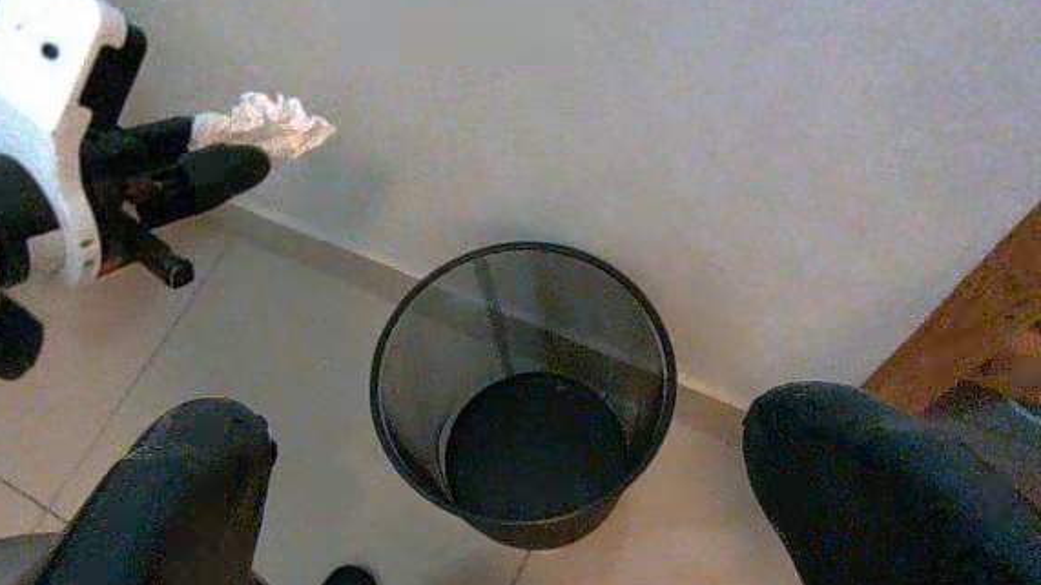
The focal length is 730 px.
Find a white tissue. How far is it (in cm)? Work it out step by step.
Pixel: (268, 123)
Edges: (261, 148), (268, 98)
Apparent size = √((268 - 261)² + (148 - 98)²) = 50 px
True size ≈ 2.4 cm
Depth = focal length · true size / apparent size = 730 · 2.4 / 50 = 35.0 cm
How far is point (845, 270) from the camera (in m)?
0.50
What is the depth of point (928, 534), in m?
0.07
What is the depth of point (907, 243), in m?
0.45
